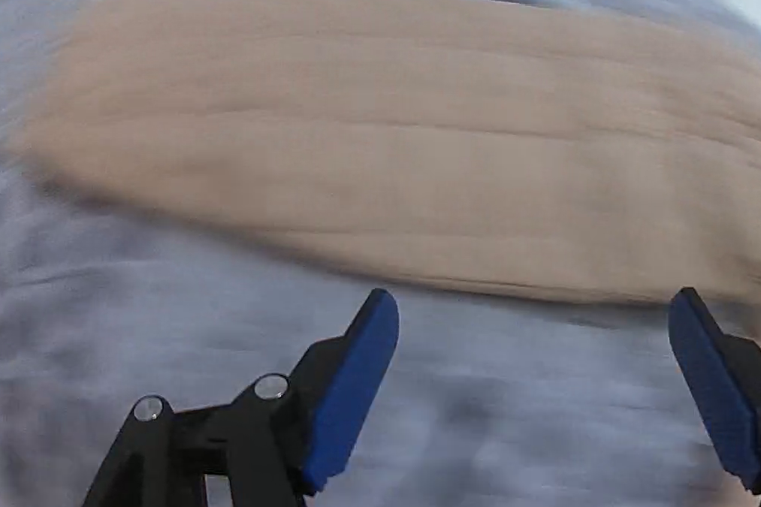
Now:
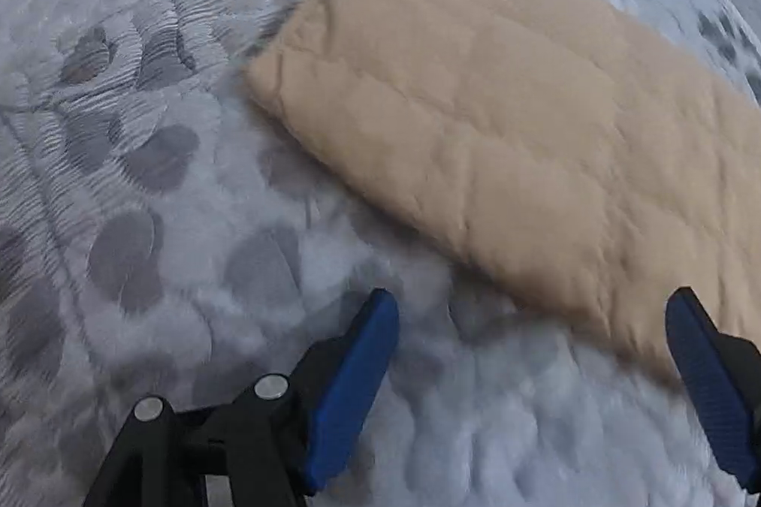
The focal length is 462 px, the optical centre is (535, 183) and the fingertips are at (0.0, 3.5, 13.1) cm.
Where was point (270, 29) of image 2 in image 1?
[19, 118]
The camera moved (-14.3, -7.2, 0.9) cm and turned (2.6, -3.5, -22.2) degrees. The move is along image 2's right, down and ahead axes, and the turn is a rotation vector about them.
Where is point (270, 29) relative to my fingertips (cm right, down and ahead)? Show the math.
Match in image 1: (19, 118)
Lens distortion: too large to triangulate
Depth: about 14.3 cm
Right of the camera: about -9.8 cm
Down from the camera: about -5.7 cm
Offset = (right, down, depth) - fingertips = (-9.8, -5.7, 14.3) - (0.0, 3.5, 13.1) = (-9.8, -9.2, 1.2) cm
Would closing now pinch that exact spot? no
